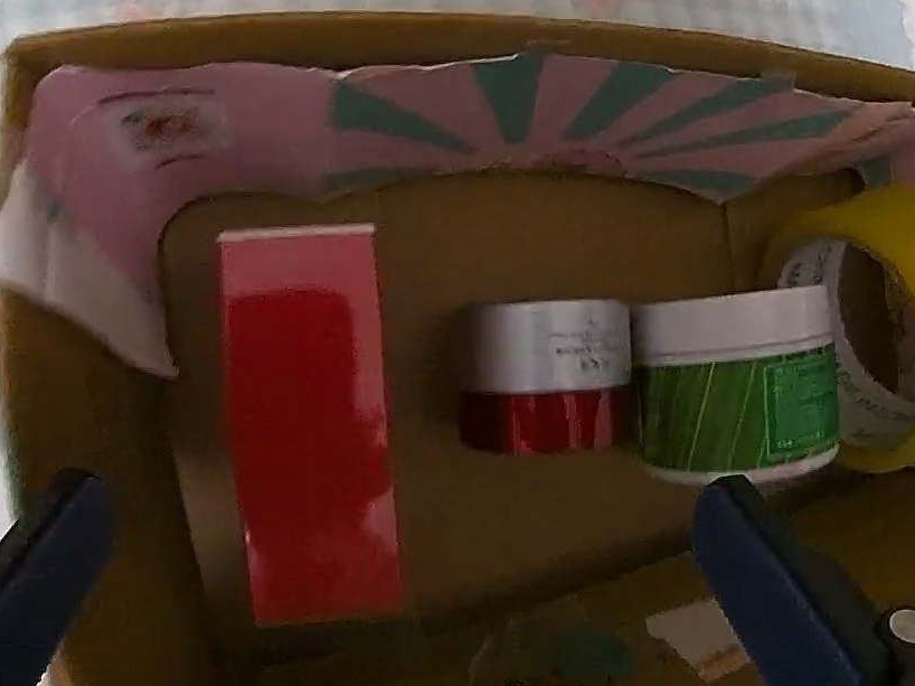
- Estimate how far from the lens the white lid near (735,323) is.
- about 17.3 cm
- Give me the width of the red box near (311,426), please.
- about 4.0 cm
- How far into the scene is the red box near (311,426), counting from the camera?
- about 16.3 cm
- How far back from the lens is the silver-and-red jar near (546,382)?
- about 17.6 cm
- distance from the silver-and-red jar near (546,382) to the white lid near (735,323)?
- about 5.5 cm
